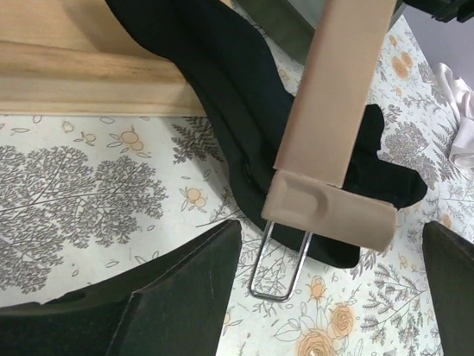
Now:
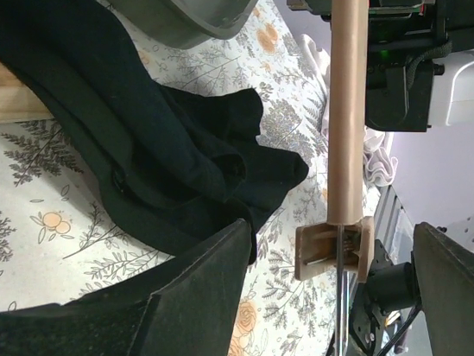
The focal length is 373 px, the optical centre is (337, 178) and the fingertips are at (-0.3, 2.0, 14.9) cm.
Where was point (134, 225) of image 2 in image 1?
[254, 211]
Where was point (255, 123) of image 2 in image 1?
[376, 137]
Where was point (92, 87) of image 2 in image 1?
[235, 88]
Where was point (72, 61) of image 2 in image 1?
[223, 66]
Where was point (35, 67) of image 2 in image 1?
[196, 68]
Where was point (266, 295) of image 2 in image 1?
[367, 305]
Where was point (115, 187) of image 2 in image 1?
[243, 177]
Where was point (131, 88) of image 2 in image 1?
[265, 92]
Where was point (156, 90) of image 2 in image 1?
[287, 98]
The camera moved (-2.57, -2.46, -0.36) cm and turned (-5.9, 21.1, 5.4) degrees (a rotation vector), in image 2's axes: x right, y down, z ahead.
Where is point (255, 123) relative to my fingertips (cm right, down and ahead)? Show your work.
In image 1: (376, 137)
Lens distortion: small
Corrected for the turn = (376, 137) rotated by (5.9, -21.1, -5.4) degrees = (229, 98)
Disparity in x = 229 - 255 = -26 px
Pixels from centre = 229 - 337 = -108 px
Depth = (focal length * move right - pixels from centre * move ahead) / disparity = (373 * (-2.57) - (-108) * (-0.36)) / (-26) = (-958.61 - 38.88) / (-26) = -997.49 / (-26) = 38.4 cm
Right of the camera = (x - centre x) * depth / focal length = (255 - 337) * 38.4 / 373 = -8.4 cm
Down from the camera = (y - centre y) * depth / focal length = (123 - 178) * 38.4 / 373 = -5.7 cm
From the fingertips = (right, down, depth) - fingertips = (-8.4, -5.7, 38.4) - (-0.3, 2.0, 14.9) = (-8.1, -7.7, 23.5) cm
Would the fingertips close on that exact spot? no
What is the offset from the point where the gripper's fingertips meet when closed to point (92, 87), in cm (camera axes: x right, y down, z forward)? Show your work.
In image 1: (235, 88)
Lens distortion: small
Corrected for the turn = (235, 88) rotated by (5.9, -21.1, -5.4) degrees = (42, 42)
Disparity in x = 42 - 92 = -50 px
Pixels from centre = 42 - 337 = -295 px
Depth = (focal length * move right - pixels from centre * move ahead) / disparity = (373 * (-2.57) - (-295) * (-0.36)) / (-50) = (-958.61 - 106.2) / (-50) = -1064.81 / (-50) = 21.3 cm
Right of the camera ~ -14.2 cm
Down from the camera ~ -5.2 cm
From the fingertips = (right, down, depth) - fingertips = (-14.2, -5.2, 21.3) - (-0.3, 2.0, 14.9) = (-13.9, -7.2, 6.4) cm
Would the fingertips close on that exact spot? no
